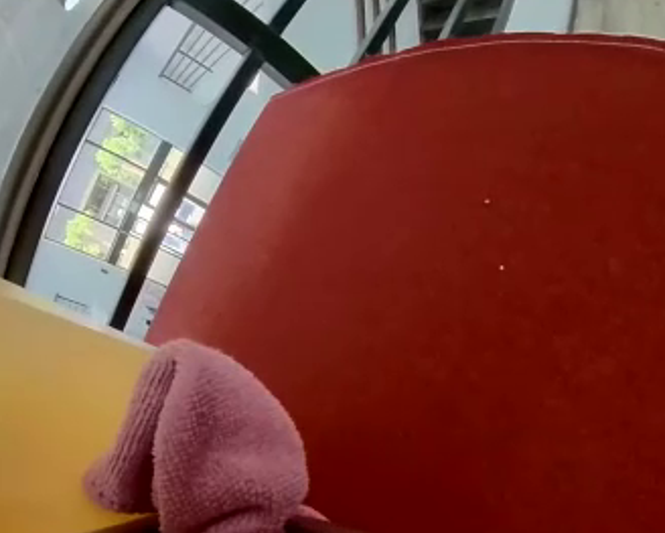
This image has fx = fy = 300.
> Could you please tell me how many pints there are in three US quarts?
There are six US pints in three US quarts.
> Estimate how far from the lens the point at (94, 499) is.
about 0.053 meters
> Tell me the distance from the viewpoint to the point at (274, 418).
about 0.078 meters
> For this image, determine the depth of the cloth located at (215, 450).
about 0.062 meters
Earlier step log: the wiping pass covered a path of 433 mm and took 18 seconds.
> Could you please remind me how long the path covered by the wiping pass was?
The wiping pass covered a path of 433 mm.
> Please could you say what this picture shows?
It shows a tilted close-up view of a pink cloth in front of a big red surface, with a yellow surface beside it and a bright building interior with windows behind.
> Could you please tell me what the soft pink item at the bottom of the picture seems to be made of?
Textured, towel-like fabric
> Report the point-to-point distance between the cloth located at (215, 450) and the point at (136, 479).
about 0.027 meters
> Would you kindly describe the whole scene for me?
A large, smooth red surface fills most of the view, with a bunched pink cloth at the bottom and a yellow surface at the lower left. Beyond a dark curved frame at the upper left, there are pale walls and windows with greenery showing through them. The view is tilted.
